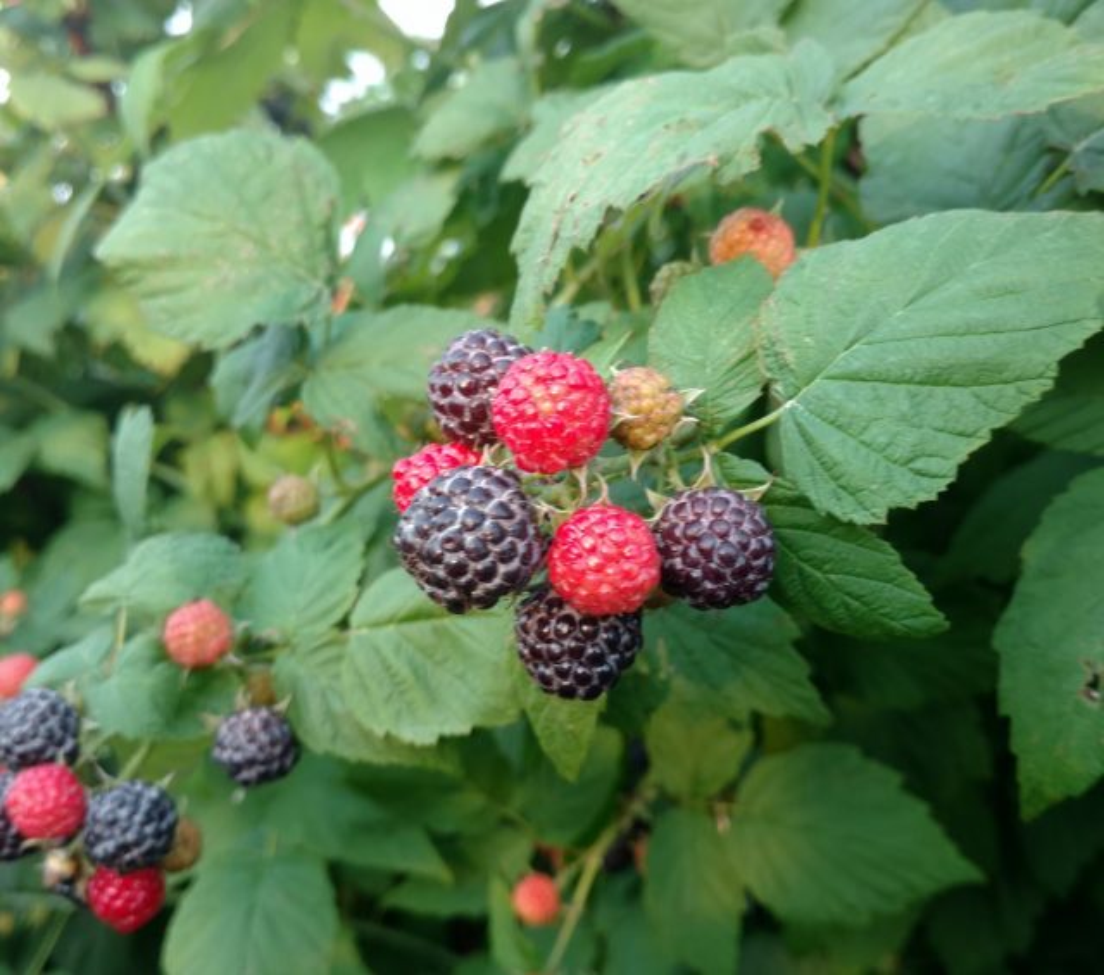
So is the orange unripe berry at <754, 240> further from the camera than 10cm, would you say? Yes.
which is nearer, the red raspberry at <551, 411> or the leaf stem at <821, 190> The red raspberry.
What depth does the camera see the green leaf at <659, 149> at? 17.6cm.
